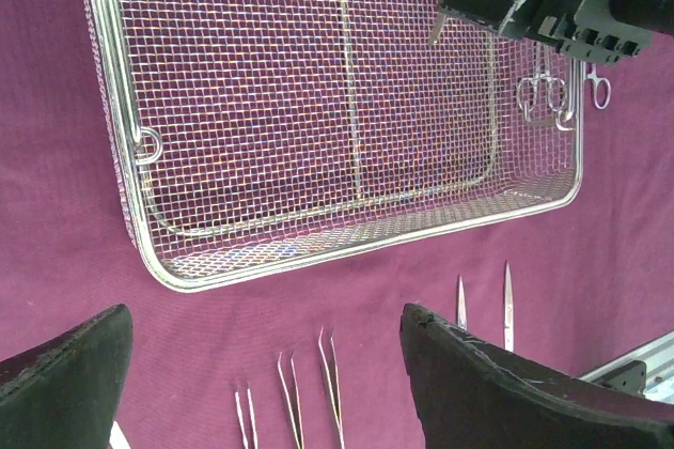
Test item: indicate whether the tweezers seen at (329,364) is located left or right of the gripper. Answer: right
Is the tweezers seen at (329,364) still farther away than 0.06 meters along the line the tool tip is pointing? Answer: yes
